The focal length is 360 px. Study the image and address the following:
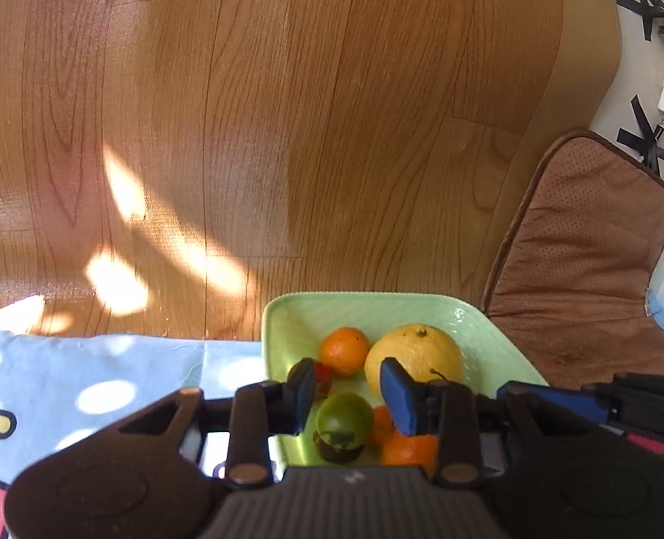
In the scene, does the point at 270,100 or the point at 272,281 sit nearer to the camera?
the point at 270,100

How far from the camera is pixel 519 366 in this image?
0.727 ft

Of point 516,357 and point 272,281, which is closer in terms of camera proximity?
point 516,357

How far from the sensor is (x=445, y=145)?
27.9 cm

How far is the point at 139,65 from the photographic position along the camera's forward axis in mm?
204

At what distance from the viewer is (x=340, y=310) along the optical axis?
27.5cm

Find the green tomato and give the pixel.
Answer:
(343, 418)

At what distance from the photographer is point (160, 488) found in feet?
0.167

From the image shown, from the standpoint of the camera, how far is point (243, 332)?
0.295m

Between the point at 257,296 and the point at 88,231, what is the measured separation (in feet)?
0.564

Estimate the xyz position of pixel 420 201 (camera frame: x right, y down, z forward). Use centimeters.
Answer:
(7.8, -6.1, 31.0)

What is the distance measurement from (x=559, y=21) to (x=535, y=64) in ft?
0.178

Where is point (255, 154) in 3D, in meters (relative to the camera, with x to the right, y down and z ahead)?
(-0.059, -0.088, 0.258)

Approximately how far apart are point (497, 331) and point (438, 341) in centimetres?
7.1

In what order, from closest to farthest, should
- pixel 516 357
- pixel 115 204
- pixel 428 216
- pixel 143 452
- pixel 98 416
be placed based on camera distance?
pixel 143 452
pixel 98 416
pixel 516 357
pixel 115 204
pixel 428 216

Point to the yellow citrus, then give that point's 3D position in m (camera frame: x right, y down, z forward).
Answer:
[415,354], at (0.051, 0.053, 0.212)

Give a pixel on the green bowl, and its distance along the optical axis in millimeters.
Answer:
(498,332), 250 millimeters

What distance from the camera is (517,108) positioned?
0.260 m

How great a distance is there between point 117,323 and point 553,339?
1.416 ft

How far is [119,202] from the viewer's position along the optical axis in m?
0.258
